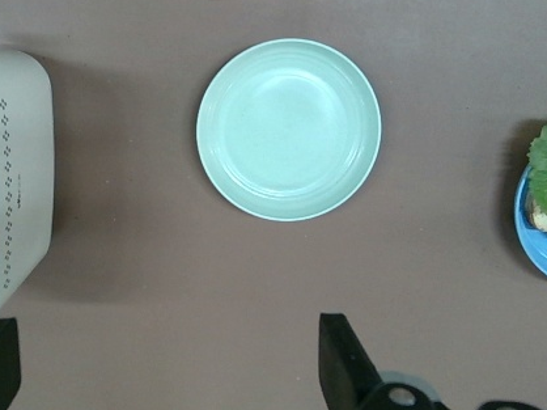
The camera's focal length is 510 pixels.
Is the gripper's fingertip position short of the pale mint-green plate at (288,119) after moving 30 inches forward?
no
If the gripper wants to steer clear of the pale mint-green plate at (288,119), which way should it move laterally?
left
